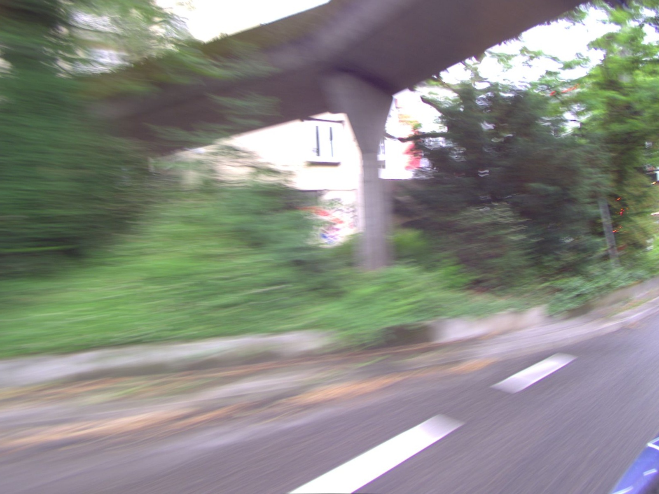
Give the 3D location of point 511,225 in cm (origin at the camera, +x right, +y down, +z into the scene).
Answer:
(359, -41, 805)

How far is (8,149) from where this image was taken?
432 centimetres

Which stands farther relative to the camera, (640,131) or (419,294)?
(640,131)

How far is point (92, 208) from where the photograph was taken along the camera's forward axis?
17.6 ft

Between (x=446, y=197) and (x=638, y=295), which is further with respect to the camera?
(x=638, y=295)

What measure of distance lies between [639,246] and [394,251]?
24.7 feet

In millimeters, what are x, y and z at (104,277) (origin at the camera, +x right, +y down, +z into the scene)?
(-2620, 338, 4793)

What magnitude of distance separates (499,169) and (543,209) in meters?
1.17

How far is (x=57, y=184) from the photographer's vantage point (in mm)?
4400

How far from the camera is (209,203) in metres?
6.02

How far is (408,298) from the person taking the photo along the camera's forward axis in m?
5.56

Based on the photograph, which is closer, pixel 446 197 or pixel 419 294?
pixel 419 294

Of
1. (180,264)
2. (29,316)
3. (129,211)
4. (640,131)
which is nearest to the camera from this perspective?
(29,316)

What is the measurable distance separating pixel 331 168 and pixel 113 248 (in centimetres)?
1421

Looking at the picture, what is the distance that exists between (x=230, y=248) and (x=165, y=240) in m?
0.84

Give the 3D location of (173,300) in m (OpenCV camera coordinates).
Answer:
(-1.67, 0.55, 4.38)

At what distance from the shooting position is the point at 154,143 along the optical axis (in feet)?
35.4

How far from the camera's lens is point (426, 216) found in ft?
32.2

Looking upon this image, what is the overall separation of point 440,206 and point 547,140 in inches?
99.5

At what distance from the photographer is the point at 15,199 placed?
4260mm

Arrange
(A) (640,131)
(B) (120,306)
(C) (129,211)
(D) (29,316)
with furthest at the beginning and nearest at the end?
(A) (640,131) → (C) (129,211) → (B) (120,306) → (D) (29,316)

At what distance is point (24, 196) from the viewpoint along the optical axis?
428 centimetres

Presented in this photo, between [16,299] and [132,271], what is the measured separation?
113cm
